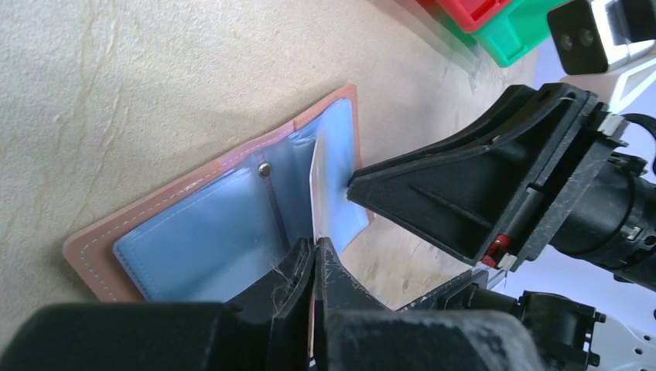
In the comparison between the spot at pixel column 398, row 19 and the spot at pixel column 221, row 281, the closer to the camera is the spot at pixel column 221, row 281.
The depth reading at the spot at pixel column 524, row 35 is 340 mm.
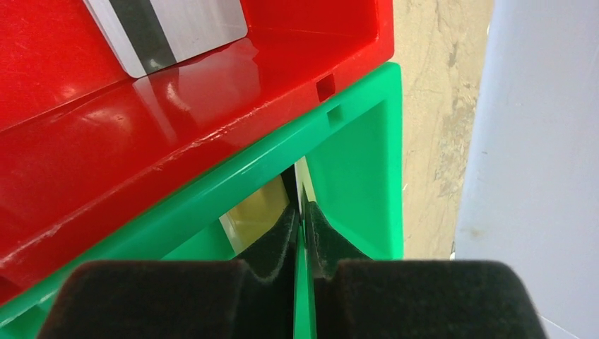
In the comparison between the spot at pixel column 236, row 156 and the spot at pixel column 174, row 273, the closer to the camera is the spot at pixel column 174, row 273.
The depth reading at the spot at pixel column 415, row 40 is 241 mm.
